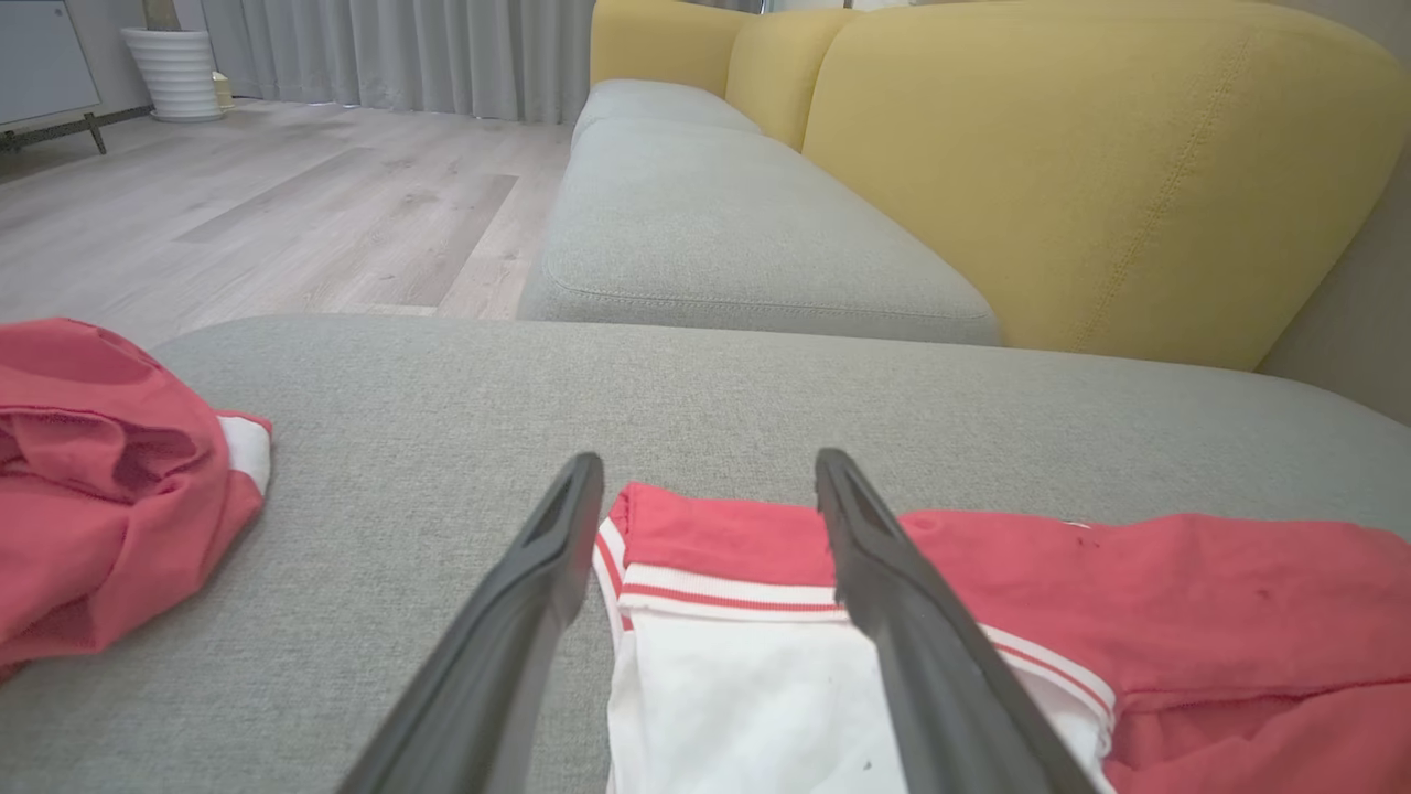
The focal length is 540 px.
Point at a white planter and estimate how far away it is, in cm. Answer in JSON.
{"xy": [175, 71], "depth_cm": 225.8}
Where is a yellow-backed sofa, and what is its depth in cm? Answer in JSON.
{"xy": [1102, 165], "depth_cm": 56.3}
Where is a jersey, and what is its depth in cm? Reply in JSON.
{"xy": [1212, 596], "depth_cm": 20.5}
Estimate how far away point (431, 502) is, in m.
0.229
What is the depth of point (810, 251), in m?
0.636
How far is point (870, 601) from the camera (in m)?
0.078
